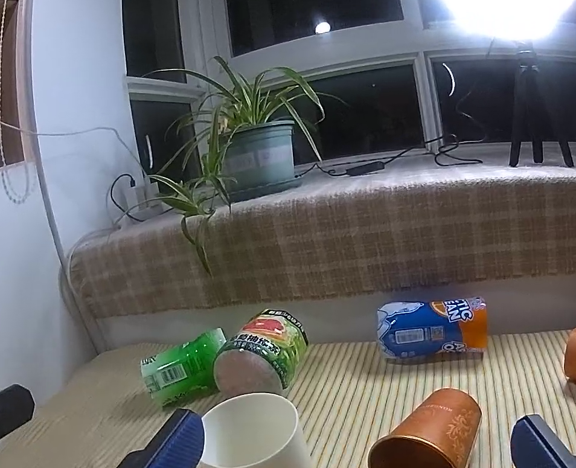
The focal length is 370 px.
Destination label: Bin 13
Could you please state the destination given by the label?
Bin 13

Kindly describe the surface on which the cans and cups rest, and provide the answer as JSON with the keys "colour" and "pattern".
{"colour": "light beige", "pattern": "striped"}

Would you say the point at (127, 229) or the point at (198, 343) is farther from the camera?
The more distant is the point at (127, 229).

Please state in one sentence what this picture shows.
The picture shows several drink cans and cups on a light surface in front of a window ledge that holds a potted plant.

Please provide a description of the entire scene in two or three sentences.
Cans and cups are spread over a pale striped surface, with dark gripper parts visible along the lower edge of the view. Behind them is a ledge covered in brown checked fabric, on which stand a potted plant with long, narrow leaves and a dark stand. Dark windows fill the background, and a bright light shines at the upper right.

